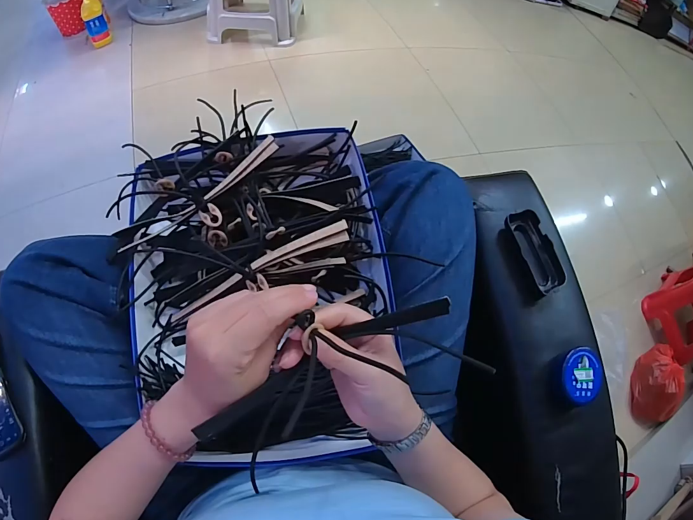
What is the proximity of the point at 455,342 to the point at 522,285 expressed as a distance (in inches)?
4.54

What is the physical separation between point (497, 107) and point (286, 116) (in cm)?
94.5

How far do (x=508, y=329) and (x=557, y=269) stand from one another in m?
0.103

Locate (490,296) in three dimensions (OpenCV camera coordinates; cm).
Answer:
(18.9, 4.4, 48.3)

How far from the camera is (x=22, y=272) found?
0.309 metres

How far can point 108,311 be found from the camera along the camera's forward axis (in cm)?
35.1

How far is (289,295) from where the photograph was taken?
10.58 inches

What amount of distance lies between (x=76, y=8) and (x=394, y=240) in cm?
196.1

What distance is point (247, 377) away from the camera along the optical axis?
0.256 meters

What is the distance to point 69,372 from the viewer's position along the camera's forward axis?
327 millimetres

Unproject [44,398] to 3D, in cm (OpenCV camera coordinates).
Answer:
(-36.1, 17.1, 34.9)

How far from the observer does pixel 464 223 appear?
0.449m

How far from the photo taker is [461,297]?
0.451 metres

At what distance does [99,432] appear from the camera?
1.162 ft

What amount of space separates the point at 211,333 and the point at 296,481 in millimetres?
203

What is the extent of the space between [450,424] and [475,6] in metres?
2.115

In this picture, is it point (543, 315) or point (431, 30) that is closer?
point (543, 315)

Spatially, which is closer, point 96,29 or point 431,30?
point 96,29

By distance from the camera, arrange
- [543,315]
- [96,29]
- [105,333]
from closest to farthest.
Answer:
[105,333] → [543,315] → [96,29]

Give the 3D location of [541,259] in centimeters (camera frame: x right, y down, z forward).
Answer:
(26.4, -0.4, 47.9)

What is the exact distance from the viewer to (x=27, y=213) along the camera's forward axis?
0.941m

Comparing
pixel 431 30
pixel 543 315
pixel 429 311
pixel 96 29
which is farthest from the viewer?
pixel 431 30

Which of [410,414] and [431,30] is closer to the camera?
[410,414]
